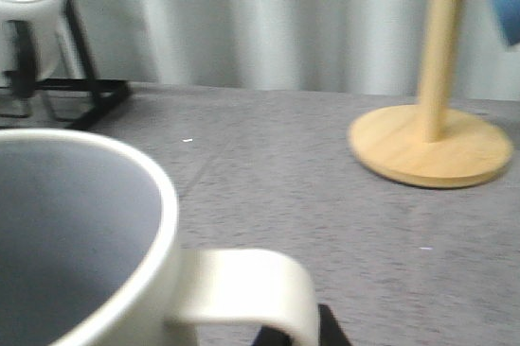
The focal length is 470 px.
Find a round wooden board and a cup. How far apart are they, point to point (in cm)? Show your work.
Round wooden board: at (474, 151), depth ≈ 36.2 cm
Cup: at (126, 265), depth ≈ 11.6 cm
Gap in the image plane ≈ 18.9 cm
Depth gap = 36.2 − 11.6 = 24.6 cm
Distance = √(gap in the image plane² + depth gap²) = √(18.9² + 24.6²) = 31.0 cm
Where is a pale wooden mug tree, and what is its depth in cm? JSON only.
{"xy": [427, 144], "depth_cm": 37.2}
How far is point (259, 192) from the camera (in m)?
0.34
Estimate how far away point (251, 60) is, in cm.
53.4
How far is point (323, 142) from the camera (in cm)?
41.0
